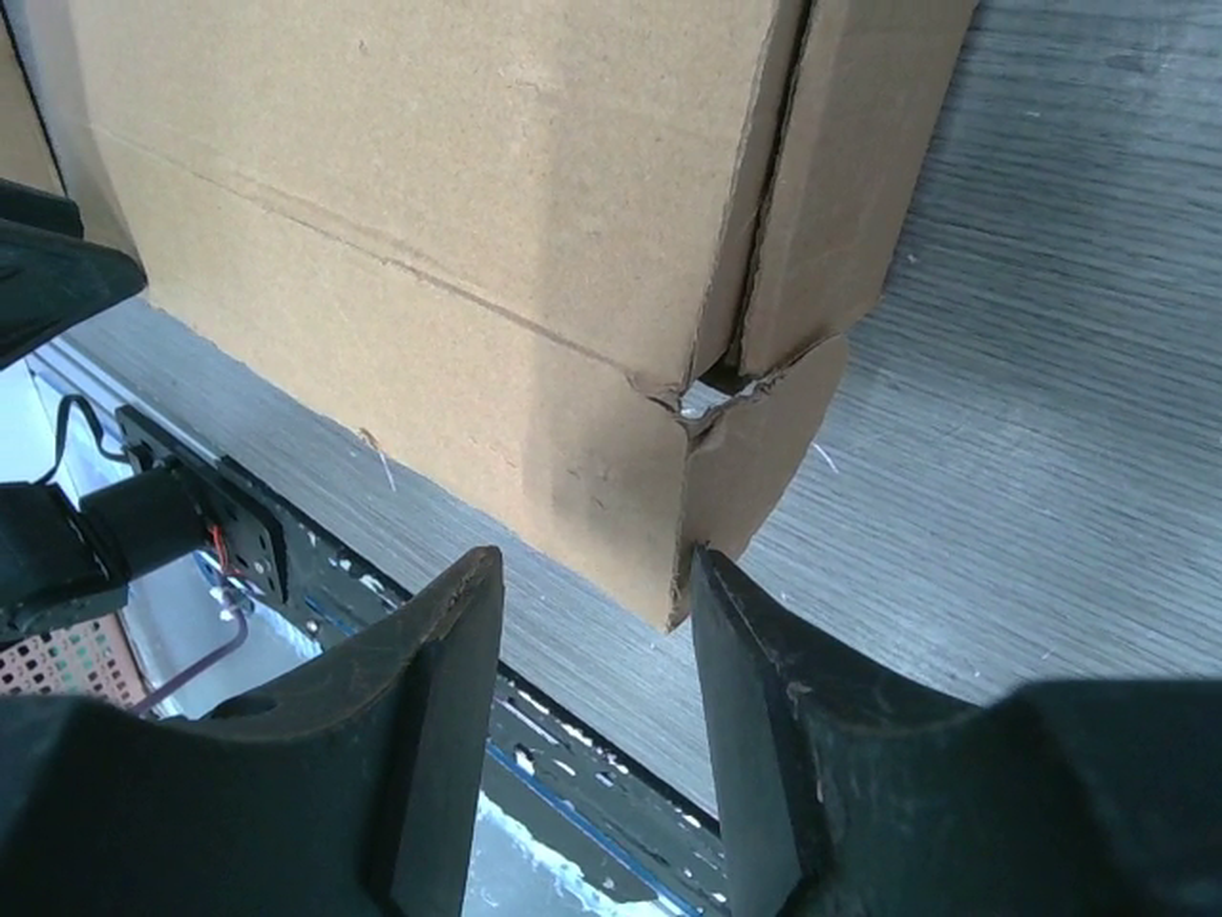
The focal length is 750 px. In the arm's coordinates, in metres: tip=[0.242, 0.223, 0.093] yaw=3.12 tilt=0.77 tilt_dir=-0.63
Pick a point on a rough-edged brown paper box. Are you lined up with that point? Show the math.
Rough-edged brown paper box: pixel (482, 224)
Where the gripper would land, going straight down: (593, 554)
Gap right in the image ≈ -0.024 m
Gap up in the image ≈ 0.061 m
Image right, in the arm's axes = (cos(yaw), sin(yaw)) = (cos(3.12), sin(3.12)) = (-1.000, 0.022)
Image up, in the arm's axes = (-sin(yaw), cos(yaw)) = (-0.022, -1.000)
Move = gap right × image right + gap up × image up = -0.024 × (-1.000, 0.022) + 0.061 × (-0.022, -1.000) = (0.023, -0.062) m
New position = tip + move = (0.242, 0.223) + (0.023, -0.062) = (0.265, 0.161) m
Length of the move = √(0.023² + (-0.062)²) = 0.066 m
Lined up (within 0.02 m)? 0.066 ≥ 0.02, so no
